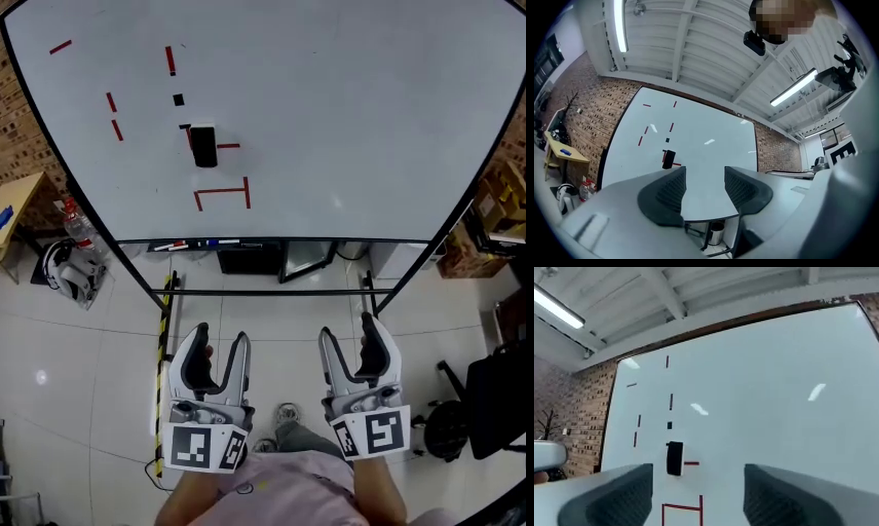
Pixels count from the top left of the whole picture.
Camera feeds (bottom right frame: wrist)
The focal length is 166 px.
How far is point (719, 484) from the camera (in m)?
0.45
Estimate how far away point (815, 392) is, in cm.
44.0
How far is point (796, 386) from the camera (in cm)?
47.1
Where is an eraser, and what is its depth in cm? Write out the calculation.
Pixel: (674, 458)
Endpoints: (673, 474), (675, 441)
Span in pixels = sqrt((675 - 673)^2 + (474 - 441)^2) = 33 px
Actual span ≈ 11.0 cm
Distance = focal length * actual span / span in pixels = 166 * 11.0 / 33 = 55.3 cm
